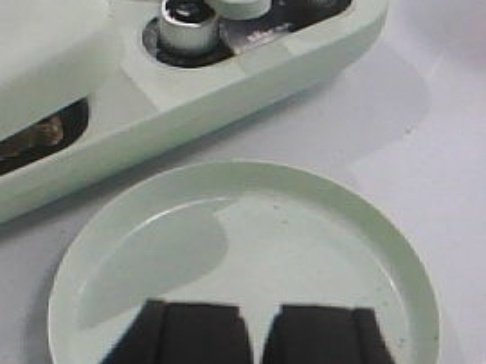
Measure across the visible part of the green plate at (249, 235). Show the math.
Real size: about 18.3 cm
Edges: (56, 277), (429, 281)
Size in the image = sqrt((429 - 56)^2 + (281 - 277)^2) = 373 px
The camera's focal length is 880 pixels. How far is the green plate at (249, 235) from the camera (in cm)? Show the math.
Distance = focal length * real size / size in the image = 880 * 18.3 / 373 = 43.2 cm
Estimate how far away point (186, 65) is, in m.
0.472
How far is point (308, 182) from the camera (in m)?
0.479
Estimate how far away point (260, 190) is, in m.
0.485
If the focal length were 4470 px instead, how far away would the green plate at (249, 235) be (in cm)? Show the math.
Distance = focal length * real size / size in the image = 4470 * 18.3 / 373 = 219.3 cm
